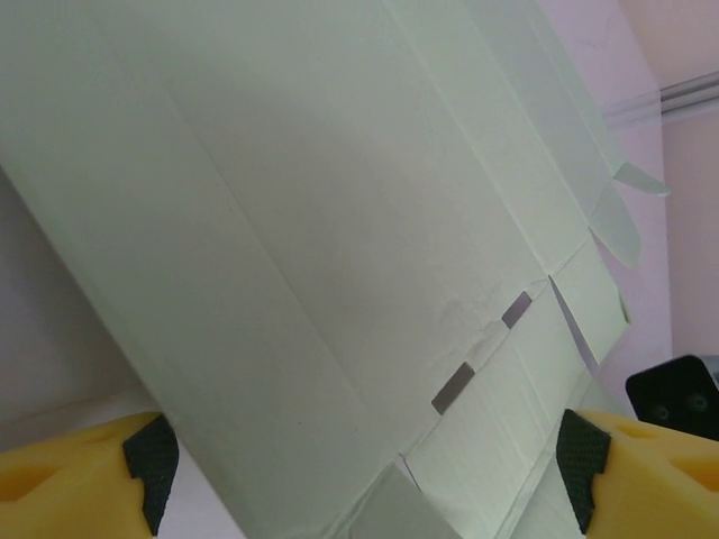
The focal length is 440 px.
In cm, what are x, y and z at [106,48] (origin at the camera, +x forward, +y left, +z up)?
(10.9, 6.3, 5.5)

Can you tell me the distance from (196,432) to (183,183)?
0.218 ft

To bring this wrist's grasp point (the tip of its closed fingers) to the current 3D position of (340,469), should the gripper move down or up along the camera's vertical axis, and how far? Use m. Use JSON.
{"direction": "down", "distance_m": 0.031}

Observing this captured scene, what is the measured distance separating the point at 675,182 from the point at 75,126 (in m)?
0.771

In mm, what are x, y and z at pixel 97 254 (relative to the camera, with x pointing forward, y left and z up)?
(103, 62, 3)

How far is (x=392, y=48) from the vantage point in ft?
0.638

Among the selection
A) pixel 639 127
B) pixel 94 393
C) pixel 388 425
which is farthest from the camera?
pixel 639 127

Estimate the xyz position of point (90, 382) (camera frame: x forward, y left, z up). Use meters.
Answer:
(0.101, 0.062, -0.026)

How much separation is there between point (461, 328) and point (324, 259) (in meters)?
0.085

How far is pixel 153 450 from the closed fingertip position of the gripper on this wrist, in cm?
4.3

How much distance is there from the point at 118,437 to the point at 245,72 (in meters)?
0.111

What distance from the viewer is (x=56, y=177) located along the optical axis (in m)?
0.099

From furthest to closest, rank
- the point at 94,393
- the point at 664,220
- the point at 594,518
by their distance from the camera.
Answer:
the point at 664,220 > the point at 94,393 > the point at 594,518

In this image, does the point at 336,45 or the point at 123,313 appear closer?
the point at 123,313

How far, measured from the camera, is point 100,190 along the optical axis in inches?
4.15

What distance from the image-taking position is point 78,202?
0.101 meters

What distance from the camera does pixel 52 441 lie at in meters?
0.077

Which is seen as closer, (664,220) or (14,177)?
(14,177)

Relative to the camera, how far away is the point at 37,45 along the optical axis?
0.317ft

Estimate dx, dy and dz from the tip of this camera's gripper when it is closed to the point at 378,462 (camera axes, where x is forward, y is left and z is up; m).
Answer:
(0.064, -0.005, -0.034)

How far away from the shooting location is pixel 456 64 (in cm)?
23.2

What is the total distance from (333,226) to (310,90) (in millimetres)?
50

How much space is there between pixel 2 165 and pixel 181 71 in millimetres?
53

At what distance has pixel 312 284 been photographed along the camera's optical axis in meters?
0.146

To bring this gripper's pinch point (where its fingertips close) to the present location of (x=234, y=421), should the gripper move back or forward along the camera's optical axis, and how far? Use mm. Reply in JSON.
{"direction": "forward", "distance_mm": 26}

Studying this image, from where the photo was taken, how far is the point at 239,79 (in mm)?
138
